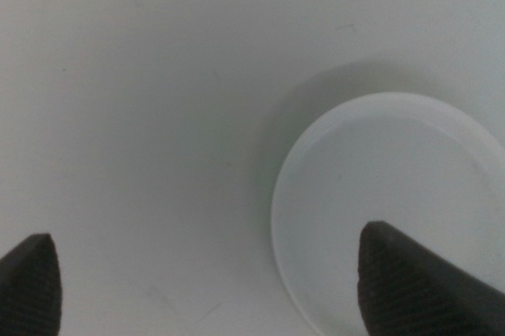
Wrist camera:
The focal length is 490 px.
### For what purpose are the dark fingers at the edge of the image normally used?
They are normally used for grasping and holding objects.

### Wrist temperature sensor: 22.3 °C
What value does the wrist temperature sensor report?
The wrist temperature sensor reports 22.3 °C.

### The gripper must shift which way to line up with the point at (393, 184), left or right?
right

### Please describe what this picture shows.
The picture shows a round white object resembling a plate or lid on a plain pale surface, with two dark gripper fingers visible at the lower edge.

